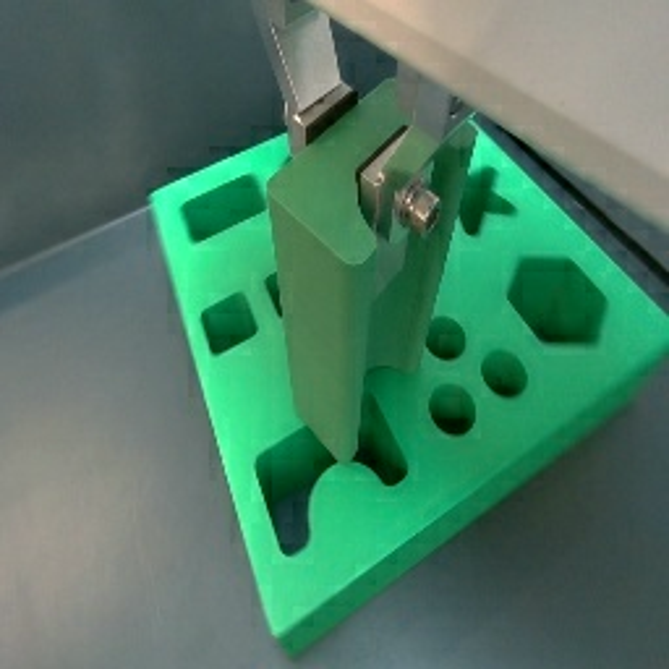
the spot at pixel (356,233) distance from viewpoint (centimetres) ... 11
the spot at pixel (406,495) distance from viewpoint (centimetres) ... 17
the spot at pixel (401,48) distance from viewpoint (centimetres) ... 8
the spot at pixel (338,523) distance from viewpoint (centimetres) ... 17
